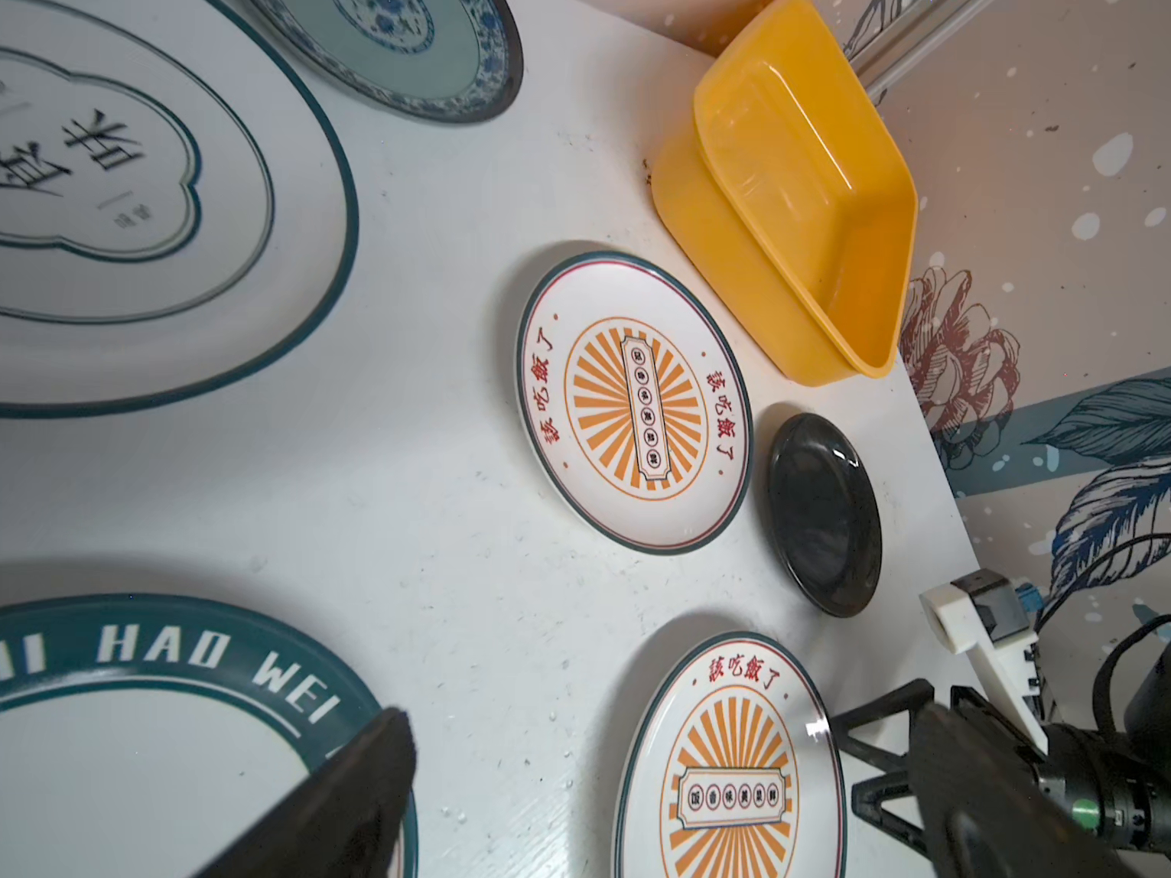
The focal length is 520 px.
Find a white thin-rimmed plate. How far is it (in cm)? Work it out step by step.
Pixel: (635, 403)
Edge pixels: (564, 262), (704, 543)
Size in pixels = √((704 − 564)² + (543 − 262)²) = 314 px
Real size ≈ 17.8 cm
Distance from the camera = focal length × real size ÷ size in pixels = 520 × 17.8 ÷ 314 = 29.5 cm
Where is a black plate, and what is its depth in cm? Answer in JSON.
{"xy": [818, 486], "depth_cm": 42.3}
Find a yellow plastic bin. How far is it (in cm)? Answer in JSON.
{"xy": [782, 183], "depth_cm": 53.1}
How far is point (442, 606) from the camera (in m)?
0.225
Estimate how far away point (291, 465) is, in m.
0.204
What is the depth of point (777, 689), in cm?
33.3
